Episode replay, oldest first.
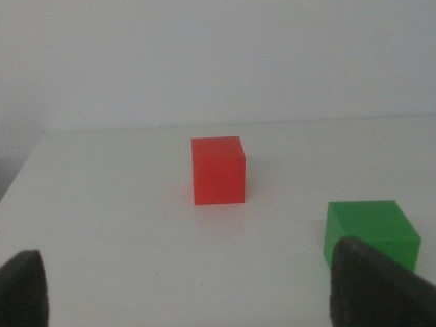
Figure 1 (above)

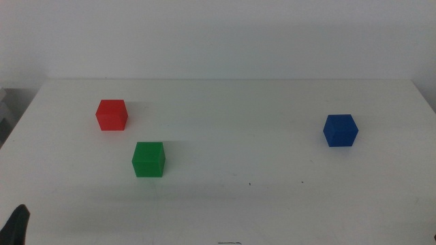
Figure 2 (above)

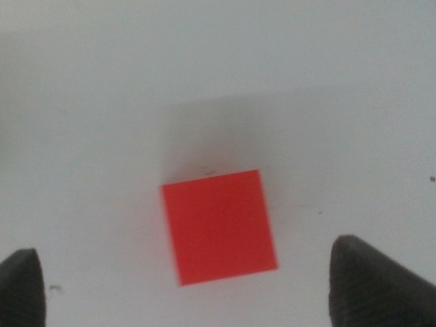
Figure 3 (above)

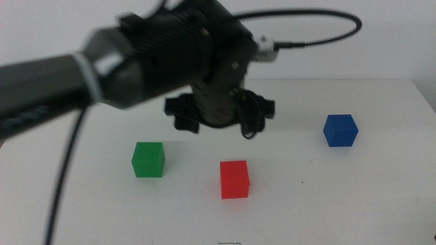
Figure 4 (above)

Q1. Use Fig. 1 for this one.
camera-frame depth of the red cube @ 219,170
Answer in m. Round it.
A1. 0.46 m

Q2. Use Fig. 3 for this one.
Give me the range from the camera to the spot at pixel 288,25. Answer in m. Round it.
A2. 0.29 m

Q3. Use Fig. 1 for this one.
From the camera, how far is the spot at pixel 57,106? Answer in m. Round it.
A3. 0.63 m

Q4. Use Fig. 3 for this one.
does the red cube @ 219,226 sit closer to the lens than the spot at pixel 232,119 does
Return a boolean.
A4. true

